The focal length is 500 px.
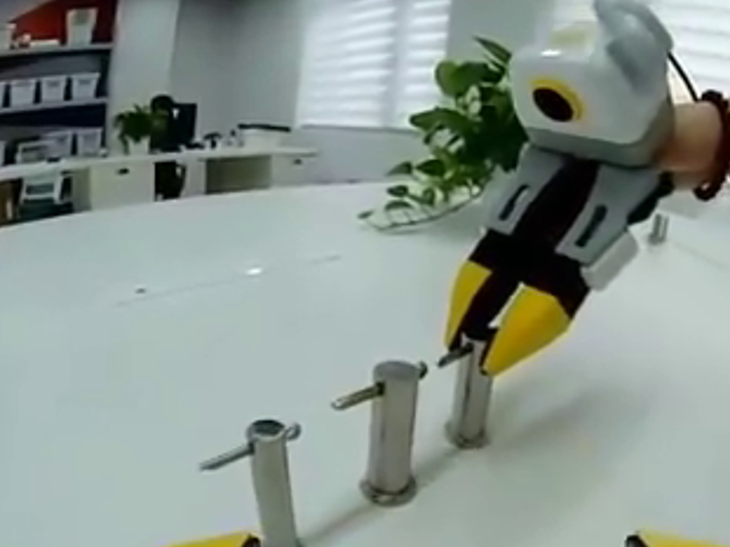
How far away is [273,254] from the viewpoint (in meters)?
0.626

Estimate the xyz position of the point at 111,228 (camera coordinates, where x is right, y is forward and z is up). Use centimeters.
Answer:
(-43.2, 76.5, 8.3)

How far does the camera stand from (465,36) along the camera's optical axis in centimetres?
287.7

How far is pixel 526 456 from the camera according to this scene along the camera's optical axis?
0.242 m

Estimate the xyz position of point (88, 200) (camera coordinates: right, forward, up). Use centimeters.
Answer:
(-165.2, 260.5, 46.0)

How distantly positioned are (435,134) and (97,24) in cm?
501.2

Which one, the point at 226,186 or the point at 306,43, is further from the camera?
the point at 306,43

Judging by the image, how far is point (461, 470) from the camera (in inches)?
9.16

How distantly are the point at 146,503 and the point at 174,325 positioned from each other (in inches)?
8.53

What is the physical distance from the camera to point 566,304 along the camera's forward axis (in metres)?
0.219

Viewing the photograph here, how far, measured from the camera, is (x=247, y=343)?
367 mm

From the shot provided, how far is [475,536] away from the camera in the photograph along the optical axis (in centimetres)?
18.7

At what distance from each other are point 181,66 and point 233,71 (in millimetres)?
597

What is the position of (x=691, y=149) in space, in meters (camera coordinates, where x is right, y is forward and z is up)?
(0.170, 0.218, 0.072)

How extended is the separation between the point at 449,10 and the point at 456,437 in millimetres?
3310

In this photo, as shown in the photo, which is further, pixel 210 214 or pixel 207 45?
pixel 207 45

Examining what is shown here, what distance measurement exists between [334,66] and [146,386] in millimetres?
4026

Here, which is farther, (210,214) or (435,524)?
(210,214)

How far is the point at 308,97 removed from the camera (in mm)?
4197

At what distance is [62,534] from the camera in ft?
0.553

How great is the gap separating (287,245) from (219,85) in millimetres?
5380

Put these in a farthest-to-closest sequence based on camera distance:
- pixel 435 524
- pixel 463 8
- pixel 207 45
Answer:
pixel 207 45, pixel 463 8, pixel 435 524

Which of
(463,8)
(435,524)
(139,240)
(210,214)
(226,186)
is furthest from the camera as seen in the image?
(226,186)
